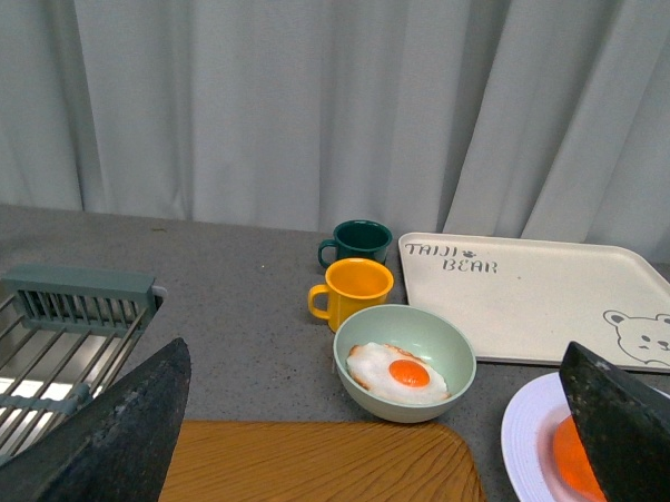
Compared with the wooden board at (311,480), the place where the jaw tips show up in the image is higher.
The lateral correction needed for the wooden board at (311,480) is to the left.
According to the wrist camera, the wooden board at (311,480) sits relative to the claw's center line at 25.5 cm down.
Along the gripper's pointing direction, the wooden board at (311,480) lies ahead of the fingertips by 14.7 cm.
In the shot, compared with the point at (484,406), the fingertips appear higher.
